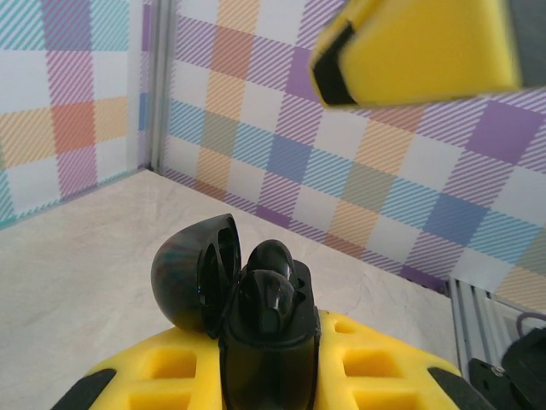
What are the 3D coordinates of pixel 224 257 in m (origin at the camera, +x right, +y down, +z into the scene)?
(-0.011, 0.013, 0.083)

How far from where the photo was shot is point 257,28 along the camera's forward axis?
65.4 cm

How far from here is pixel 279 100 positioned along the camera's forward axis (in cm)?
69.1

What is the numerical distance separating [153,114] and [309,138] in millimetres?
372

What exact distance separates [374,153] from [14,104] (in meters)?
0.617

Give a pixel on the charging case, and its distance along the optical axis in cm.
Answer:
(269, 346), 6.3 cm

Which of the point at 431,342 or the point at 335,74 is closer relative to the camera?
the point at 335,74

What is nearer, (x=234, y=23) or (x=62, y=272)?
(x=62, y=272)

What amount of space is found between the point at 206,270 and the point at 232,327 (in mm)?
13

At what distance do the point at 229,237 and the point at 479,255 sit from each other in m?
0.708

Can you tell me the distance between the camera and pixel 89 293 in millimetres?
453

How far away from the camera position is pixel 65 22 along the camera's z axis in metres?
0.533

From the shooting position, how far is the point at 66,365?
363 millimetres

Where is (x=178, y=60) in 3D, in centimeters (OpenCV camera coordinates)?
(-19.9, -32.5, 74.2)

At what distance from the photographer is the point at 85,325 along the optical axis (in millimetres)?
410

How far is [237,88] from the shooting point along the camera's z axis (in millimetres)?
716

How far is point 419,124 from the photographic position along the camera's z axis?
0.606 metres

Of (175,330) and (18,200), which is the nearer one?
(175,330)
